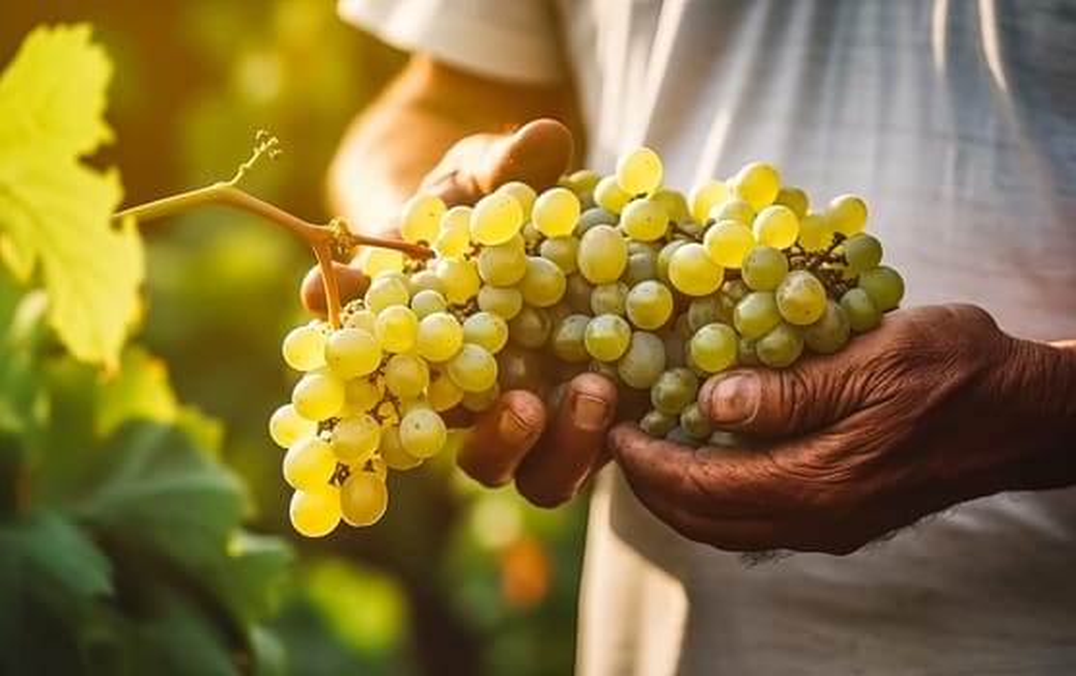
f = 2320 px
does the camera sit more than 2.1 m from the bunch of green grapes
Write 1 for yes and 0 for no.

0

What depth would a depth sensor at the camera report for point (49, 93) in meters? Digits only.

0.803

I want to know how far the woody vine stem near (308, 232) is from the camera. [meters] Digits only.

0.797

